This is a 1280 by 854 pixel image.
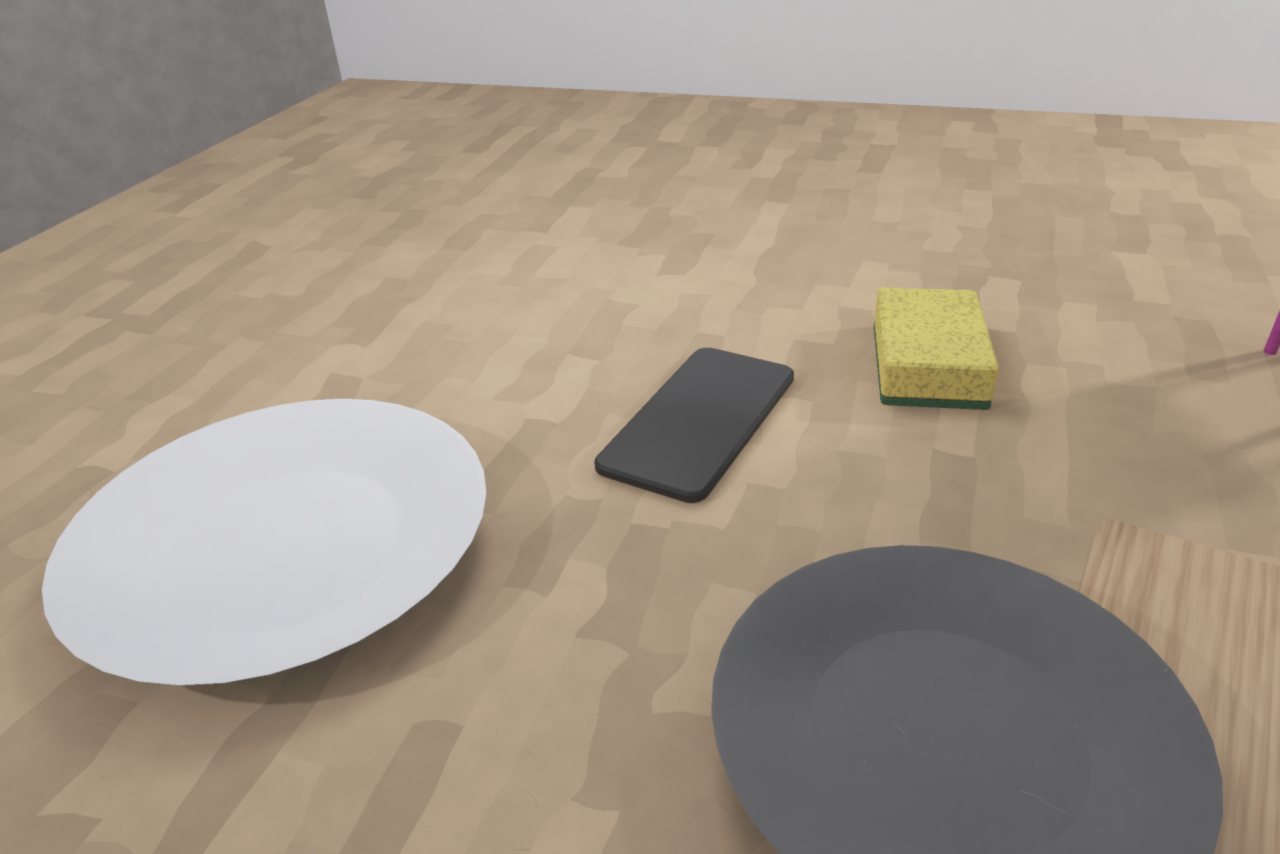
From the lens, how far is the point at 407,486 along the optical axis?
1.810 feet

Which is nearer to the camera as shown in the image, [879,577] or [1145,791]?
[1145,791]

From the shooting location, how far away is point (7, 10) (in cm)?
236.5

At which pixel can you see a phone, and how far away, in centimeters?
(695,424), 58.8 centimeters

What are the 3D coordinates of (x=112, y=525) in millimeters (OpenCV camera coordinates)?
(-293, 55, 519)

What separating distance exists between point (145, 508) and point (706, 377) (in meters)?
0.35

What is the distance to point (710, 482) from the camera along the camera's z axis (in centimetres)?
54.1

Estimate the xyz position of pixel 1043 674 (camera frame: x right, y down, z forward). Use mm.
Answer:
(182, 112, 422)

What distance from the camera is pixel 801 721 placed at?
406mm

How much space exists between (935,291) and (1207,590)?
0.28 meters

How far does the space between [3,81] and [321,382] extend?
2.42m

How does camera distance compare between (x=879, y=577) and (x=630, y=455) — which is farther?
(x=630, y=455)

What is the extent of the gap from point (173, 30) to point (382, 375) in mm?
2471

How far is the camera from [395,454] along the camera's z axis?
571mm

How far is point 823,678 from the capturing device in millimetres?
426

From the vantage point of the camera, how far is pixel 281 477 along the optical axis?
56.9 centimetres

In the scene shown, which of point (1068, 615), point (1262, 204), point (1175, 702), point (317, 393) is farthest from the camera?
point (1262, 204)

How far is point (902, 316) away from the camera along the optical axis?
25.12 inches
